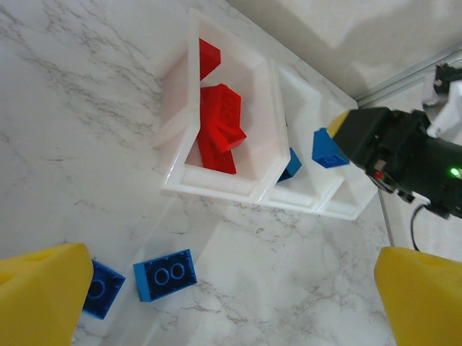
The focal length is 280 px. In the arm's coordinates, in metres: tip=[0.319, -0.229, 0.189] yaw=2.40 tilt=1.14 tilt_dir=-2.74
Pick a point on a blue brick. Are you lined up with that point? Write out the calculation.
Blue brick: pixel (161, 277)
Where the gripper would land if it went straight down: (78, 284)
Offset right in the image ≈ 0.059 m
Offset up in the image ≈ 0.009 m
Image right, in the arm's axes = (cos(yaw), sin(yaw)) = (cos(2.40), sin(2.40)) = (-0.737, 0.675)
Image up, in the arm's axes = (-sin(yaw), cos(yaw)) = (-0.675, -0.737)
Move = offset right × image right + offset up × image up = 0.059 × (-0.737, 0.675) + 0.009 × (-0.675, -0.737) = (-0.050, 0.033) m
Goal = tip + move = (0.319, -0.229) + (-0.050, 0.033) = (0.269, -0.196) m
Distance to move = √((-0.050)² + 0.033²) = 0.060 m
Lined up (within 0.02 m)? 0.060 ≥ 0.02, so no
